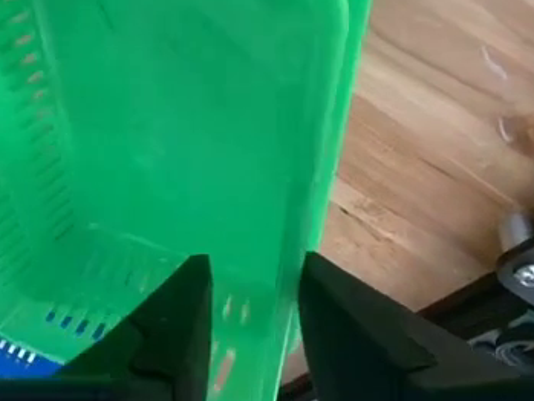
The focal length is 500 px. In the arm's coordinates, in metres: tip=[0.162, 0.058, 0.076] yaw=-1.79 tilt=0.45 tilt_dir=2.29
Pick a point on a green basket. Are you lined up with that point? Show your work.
Green basket: at (104, 57)
Spot straight below the gripper: (308, 85)
Offset right in the picture ≈ -0.065 m
Offset up in the picture ≈ 0.012 m
Picture right, in the arm's axes = (cos(yaw), sin(yaw)) = (cos(-1.79), sin(-1.79)) = (-0.217, -0.976)
Picture up, in the arm's axes = (-sin(yaw), cos(yaw)) = (0.976, -0.217)
Move = offset right · picture right + offset up · picture up = -0.065 · (-0.217, -0.976) + 0.012 · (0.976, -0.217) = (0.026, 0.061) m
Target = tip + move = (0.162, 0.058) + (0.026, 0.061) = (0.188, 0.119) m
Distance to move = √(0.026² + 0.061²) = 0.066 m
Lined up (within 0.02 m)? 0.066 ≥ 0.02, so no
